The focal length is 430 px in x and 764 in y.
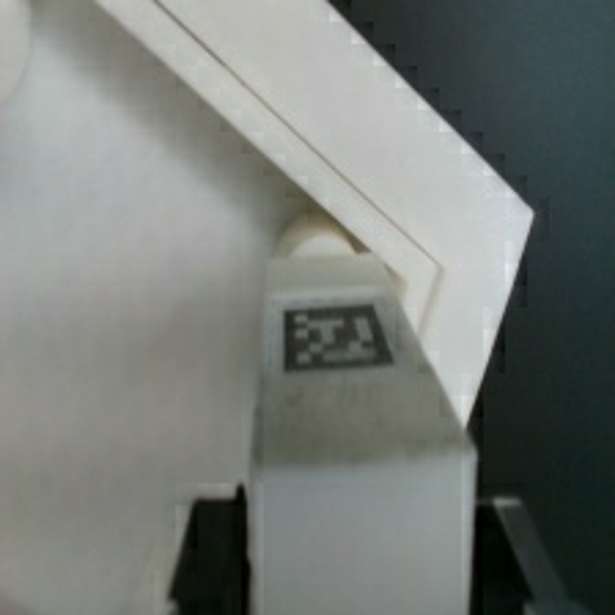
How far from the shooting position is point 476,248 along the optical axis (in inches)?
5.05

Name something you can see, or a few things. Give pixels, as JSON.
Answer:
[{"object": "leg", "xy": [350, 413]}]

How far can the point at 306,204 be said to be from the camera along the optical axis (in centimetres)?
14.7

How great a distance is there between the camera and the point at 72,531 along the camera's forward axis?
156 millimetres

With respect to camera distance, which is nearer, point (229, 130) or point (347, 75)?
point (347, 75)

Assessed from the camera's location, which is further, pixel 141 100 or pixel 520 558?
pixel 141 100

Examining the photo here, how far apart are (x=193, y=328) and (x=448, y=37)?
0.338 feet

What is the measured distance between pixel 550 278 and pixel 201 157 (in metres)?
0.128

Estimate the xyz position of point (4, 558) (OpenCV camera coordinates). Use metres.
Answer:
(-0.110, 0.052, 0.155)

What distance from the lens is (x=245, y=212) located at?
146 mm

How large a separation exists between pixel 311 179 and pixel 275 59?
20mm

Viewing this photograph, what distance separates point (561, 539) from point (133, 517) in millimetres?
168

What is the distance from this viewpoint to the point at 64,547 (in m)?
0.157

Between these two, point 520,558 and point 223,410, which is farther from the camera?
point 223,410

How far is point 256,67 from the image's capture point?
0.375 feet

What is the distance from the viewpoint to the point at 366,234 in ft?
0.408

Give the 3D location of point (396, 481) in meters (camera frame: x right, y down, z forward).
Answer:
(0.012, 0.014, 0.061)

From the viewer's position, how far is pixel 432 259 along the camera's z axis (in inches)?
5.02
